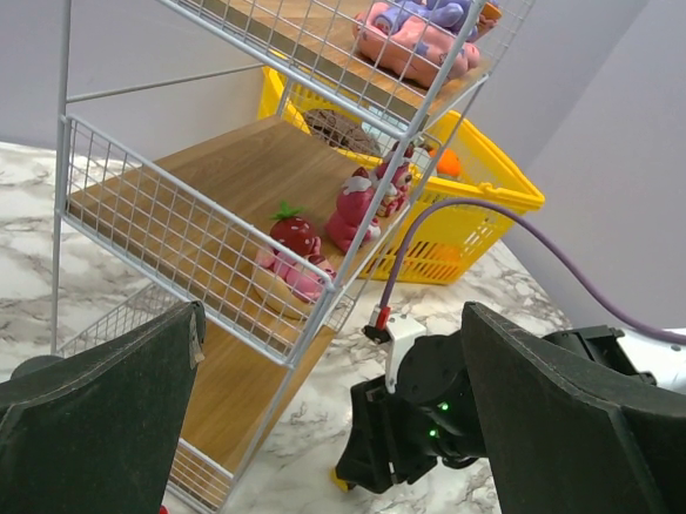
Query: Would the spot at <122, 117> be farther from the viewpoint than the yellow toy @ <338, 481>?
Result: Yes.
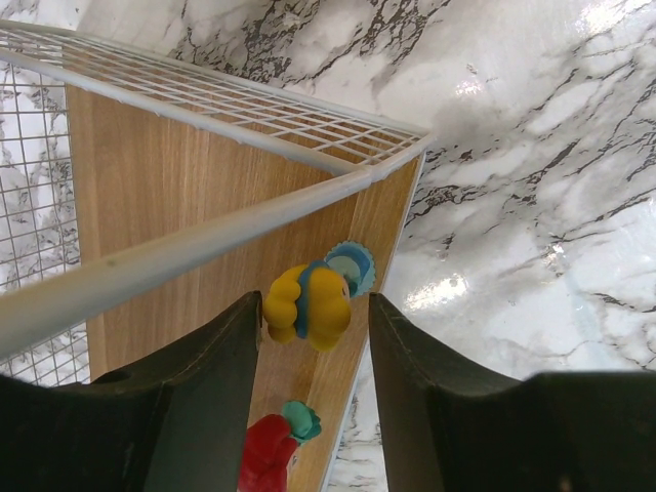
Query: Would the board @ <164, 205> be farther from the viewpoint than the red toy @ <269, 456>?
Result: Yes.
